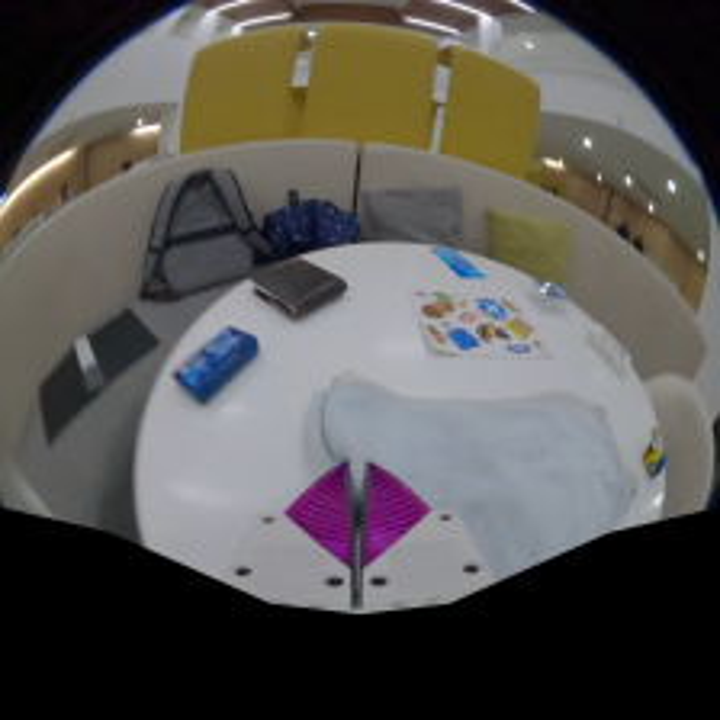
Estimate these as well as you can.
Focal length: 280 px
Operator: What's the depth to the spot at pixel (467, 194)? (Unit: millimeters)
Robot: approx. 989 millimeters
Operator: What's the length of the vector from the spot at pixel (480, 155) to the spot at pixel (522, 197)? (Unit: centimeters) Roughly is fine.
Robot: approx. 32 centimeters
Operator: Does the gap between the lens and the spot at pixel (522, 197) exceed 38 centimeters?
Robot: yes
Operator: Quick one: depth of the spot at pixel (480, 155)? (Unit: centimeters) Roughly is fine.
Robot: approx. 100 centimeters
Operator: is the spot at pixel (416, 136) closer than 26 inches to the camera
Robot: no
